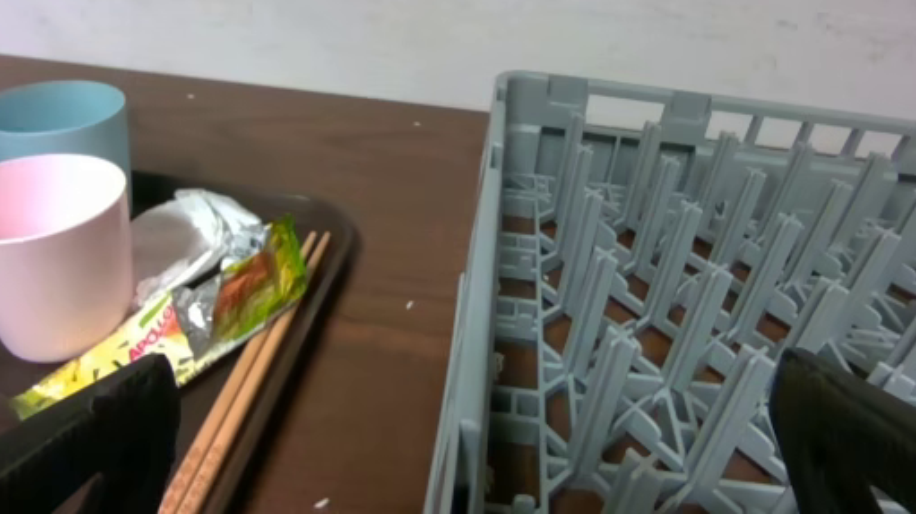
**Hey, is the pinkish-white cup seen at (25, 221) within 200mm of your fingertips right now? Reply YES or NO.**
NO

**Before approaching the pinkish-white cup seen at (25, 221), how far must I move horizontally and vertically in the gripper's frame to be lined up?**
left 229mm / down 64mm

